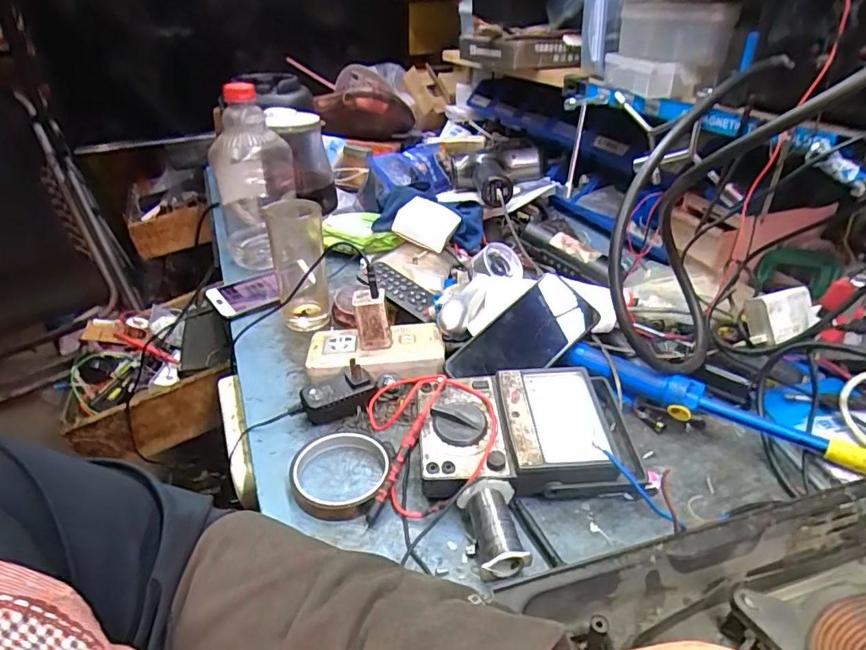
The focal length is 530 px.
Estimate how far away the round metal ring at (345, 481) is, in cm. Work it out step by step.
Edges: (288, 471), (388, 471)
Real size ≈ 8.7 cm
Size in the image = 388 − 288 = 100 px
Distance = focal length × real size ÷ size in the image = 530 × 8.7 ÷ 100 = 46.1 cm
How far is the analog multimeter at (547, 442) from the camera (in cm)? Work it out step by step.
Edges: (419, 461), (639, 455)
Real size ≈ 19.8 cm
Size in the image = √((639 − 419)² + (461 − 455)²) = 220 px
Distance = focal length × real size ÷ size in the image = 530 × 19.8 ÷ 220 = 47.7 cm
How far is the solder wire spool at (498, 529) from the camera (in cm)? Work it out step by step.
Edges: (478, 479), (511, 577)
Real size ≈ 7.8 cm
Size in the image = √((511 − 478)² + (577 − 479)²) = 103 px
Distance = focal length × real size ÷ size in the image = 530 × 7.8 ÷ 103 = 40.1 cm
